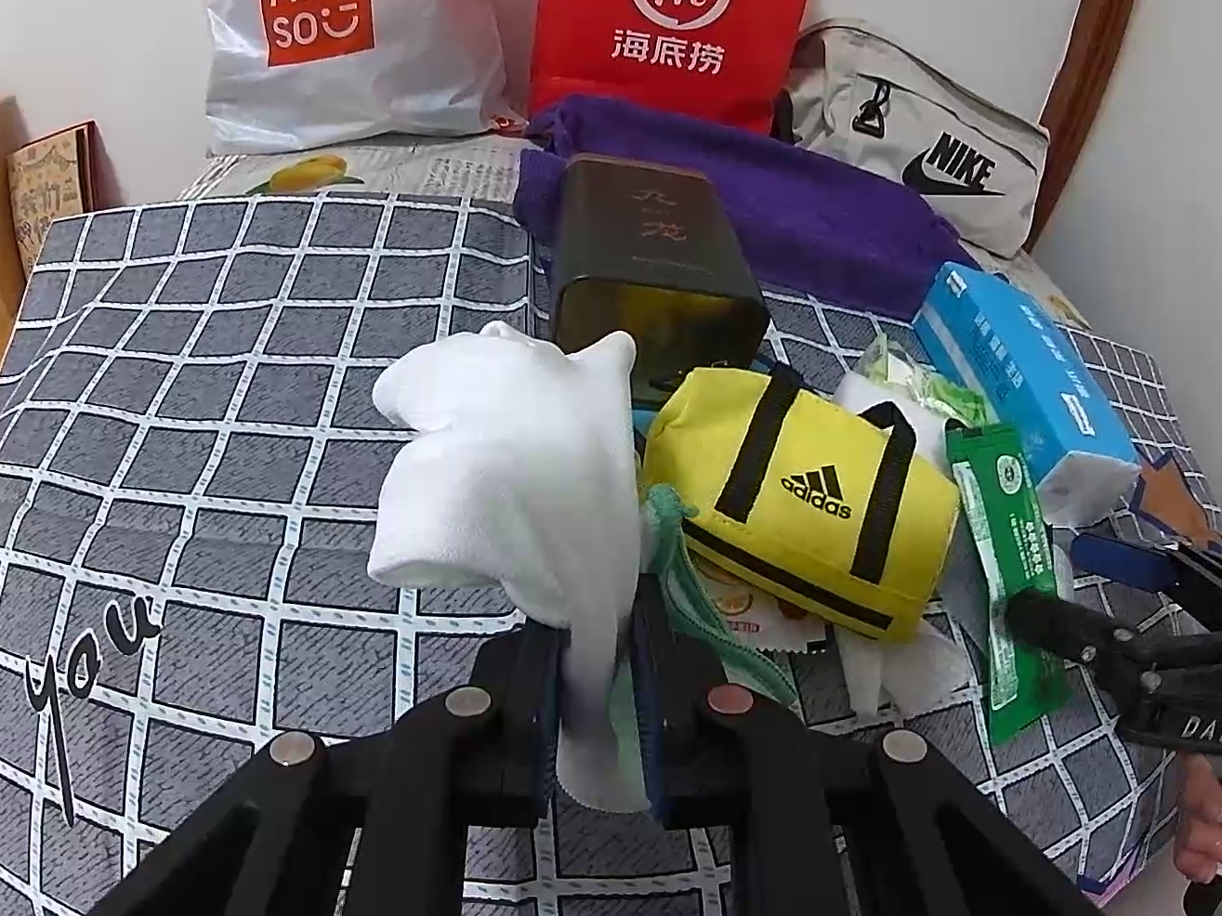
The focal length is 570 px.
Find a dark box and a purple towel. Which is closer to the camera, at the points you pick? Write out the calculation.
Dark box: pixel (647, 259), depth ≈ 20.2 cm
Purple towel: pixel (796, 229), depth ≈ 30.1 cm
Compare the depths: 20.2 < 30.1
Closer to the camera: dark box
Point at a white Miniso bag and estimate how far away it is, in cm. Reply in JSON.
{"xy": [352, 19], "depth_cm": 28.3}
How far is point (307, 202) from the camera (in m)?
0.276
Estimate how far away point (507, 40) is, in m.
0.420
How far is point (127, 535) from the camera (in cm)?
15.1
